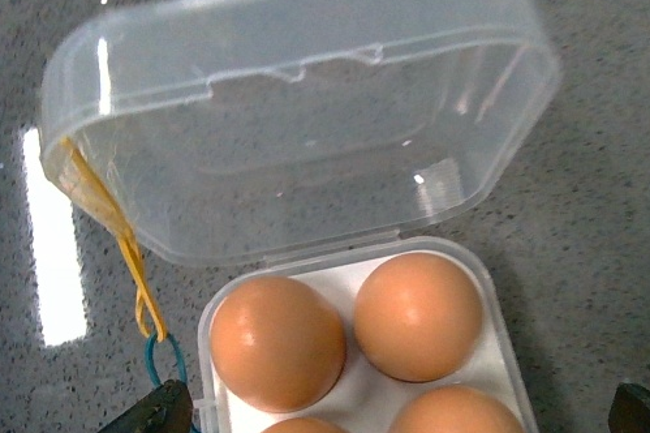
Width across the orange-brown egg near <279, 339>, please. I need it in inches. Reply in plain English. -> My estimate is 1.6 inches.
